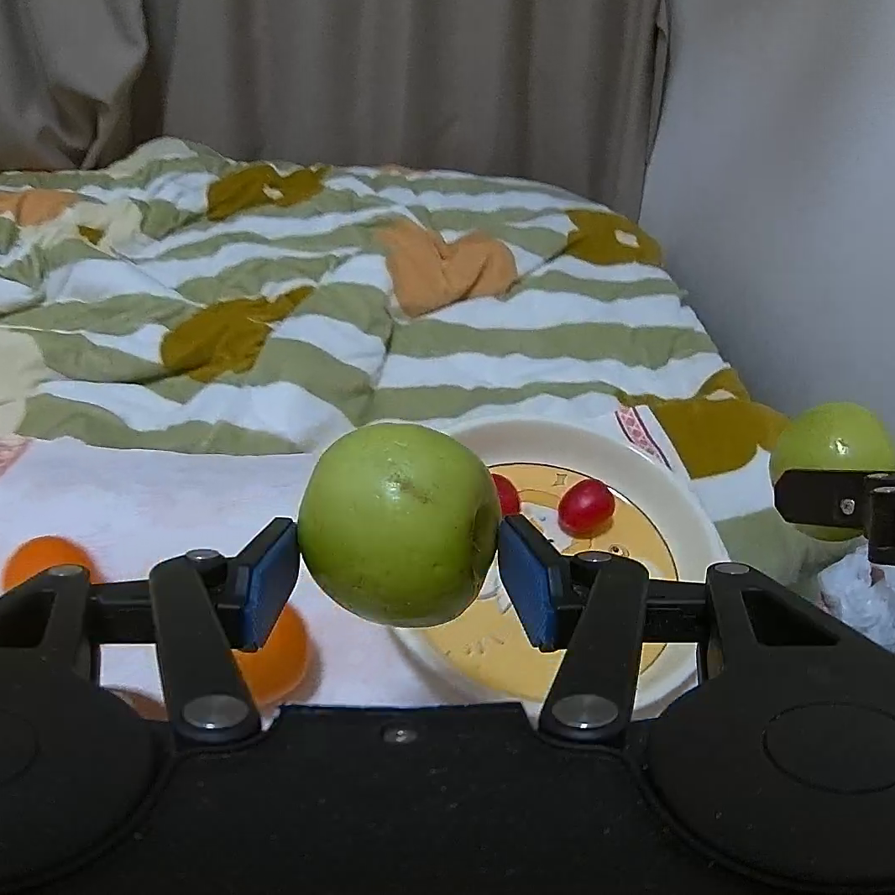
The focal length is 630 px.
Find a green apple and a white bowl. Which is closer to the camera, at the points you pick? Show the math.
Green apple: pixel (397, 521), depth ~ 13.3 cm
White bowl: pixel (630, 472), depth ~ 37.7 cm
Comparison: 13.3 < 37.7
Closer to the camera: green apple
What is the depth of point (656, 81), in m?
1.144
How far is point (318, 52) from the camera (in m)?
1.204
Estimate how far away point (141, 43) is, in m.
1.022
